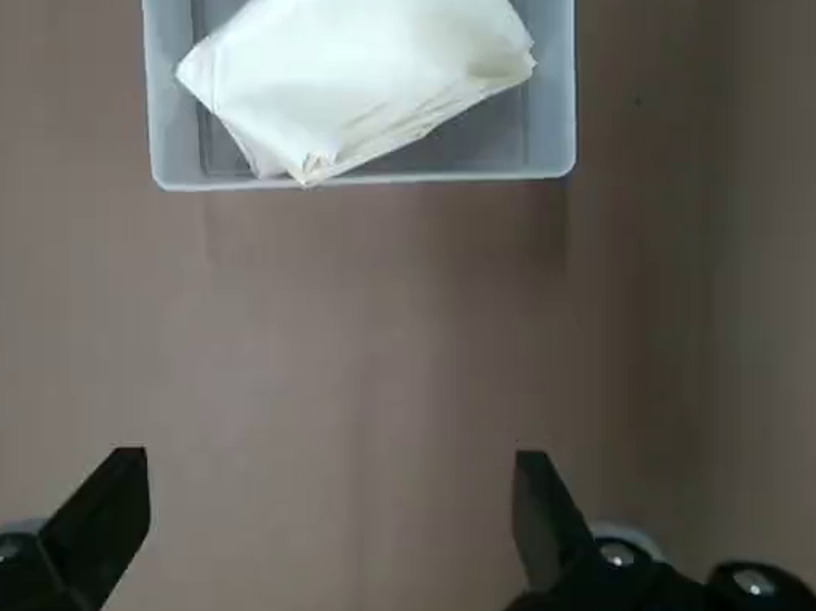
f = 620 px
(1) Before approaching the cloth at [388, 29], how far must I move horizontally and vertically to be lined up (inches)? Roughly is fine.
Solution: right: 1, then up: 7
(2) What's the along-axis gap between the gripper tips and the cloth (inches)? Roughly is fine. Leave out the unit.
Solution: 14
